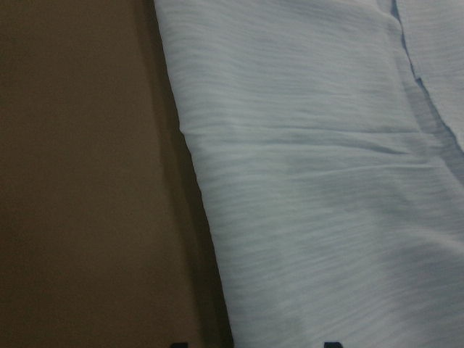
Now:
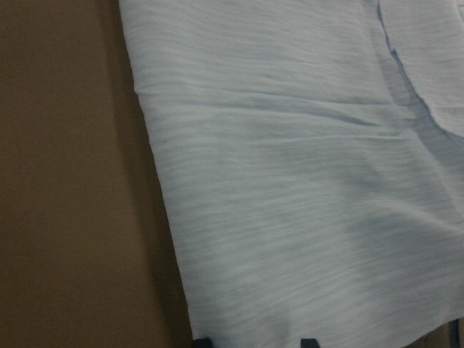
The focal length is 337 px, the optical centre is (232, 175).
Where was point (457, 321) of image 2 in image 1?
out of view
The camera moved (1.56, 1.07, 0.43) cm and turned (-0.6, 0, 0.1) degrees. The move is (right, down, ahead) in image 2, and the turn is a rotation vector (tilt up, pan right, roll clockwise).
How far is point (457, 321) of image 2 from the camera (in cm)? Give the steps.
Same point in image 1: out of view, so can't triangulate
Depth ≈ 20.8 cm
